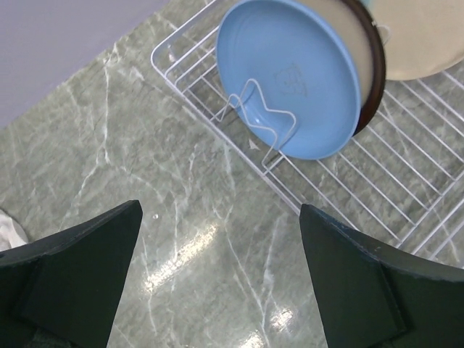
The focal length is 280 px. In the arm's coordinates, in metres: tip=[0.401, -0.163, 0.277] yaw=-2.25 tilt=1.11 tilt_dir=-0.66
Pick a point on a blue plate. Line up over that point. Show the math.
Blue plate: pixel (290, 80)
Going straight down, the gripper lands at: (236, 230)
Offset right in the picture ≈ 0.067 m
Offset up in the picture ≈ 0.170 m
Picture right, in the arm's axes = (cos(yaw), sin(yaw)) = (cos(-2.25), sin(-2.25)) = (-0.628, -0.778)
Picture up, in the arm's axes = (-sin(yaw), cos(yaw)) = (0.778, -0.628)
Move = offset right · picture right + offset up · picture up = 0.067 · (-0.628, -0.778) + 0.170 · (0.778, -0.628) = (0.090, -0.159) m
Target = tip + move = (0.401, -0.163) + (0.090, -0.159) = (0.491, -0.322) m
Length of the move = √(0.090² + (-0.159)²) = 0.183 m
Lined up before the move (within 0.02 m)? 0.183 ≥ 0.02, so no
